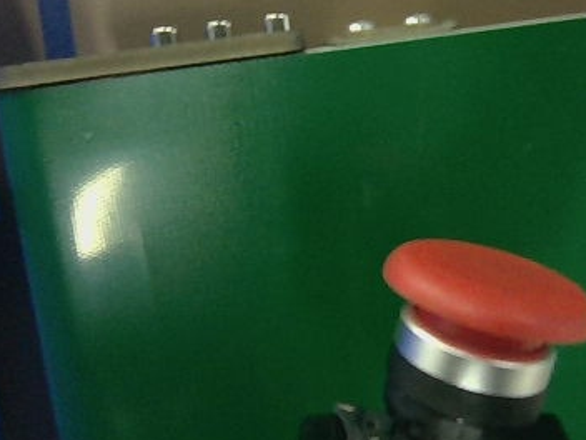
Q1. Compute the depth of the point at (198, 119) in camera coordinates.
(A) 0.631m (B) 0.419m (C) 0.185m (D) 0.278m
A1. (C)

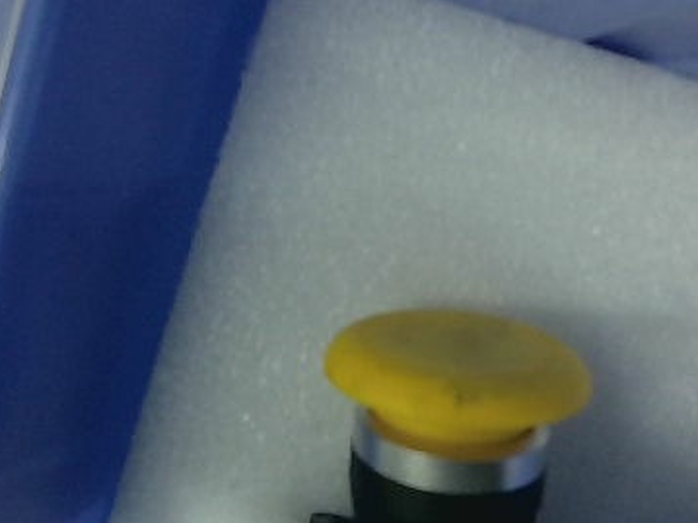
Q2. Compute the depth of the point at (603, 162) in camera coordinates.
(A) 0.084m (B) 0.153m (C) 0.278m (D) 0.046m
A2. (B)

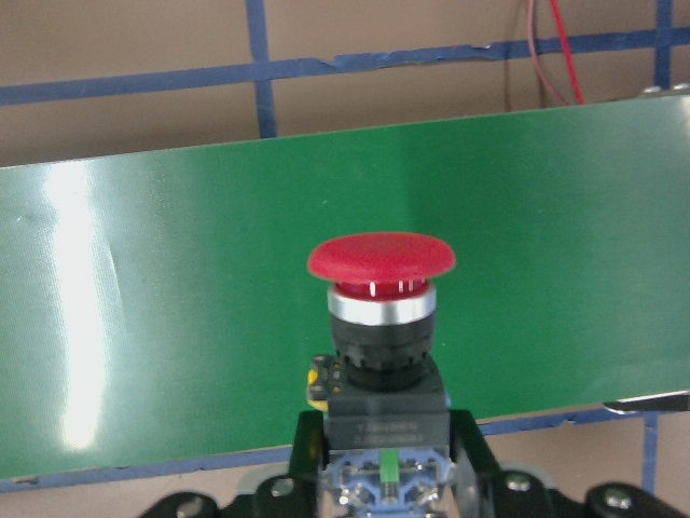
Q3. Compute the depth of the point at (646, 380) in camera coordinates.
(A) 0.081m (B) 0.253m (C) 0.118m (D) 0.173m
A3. (B)

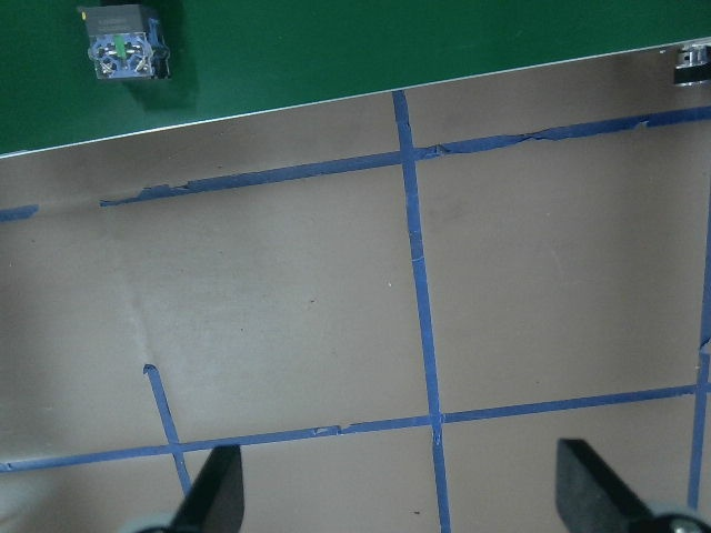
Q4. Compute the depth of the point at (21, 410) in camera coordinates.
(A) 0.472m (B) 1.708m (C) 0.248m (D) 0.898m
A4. (A)

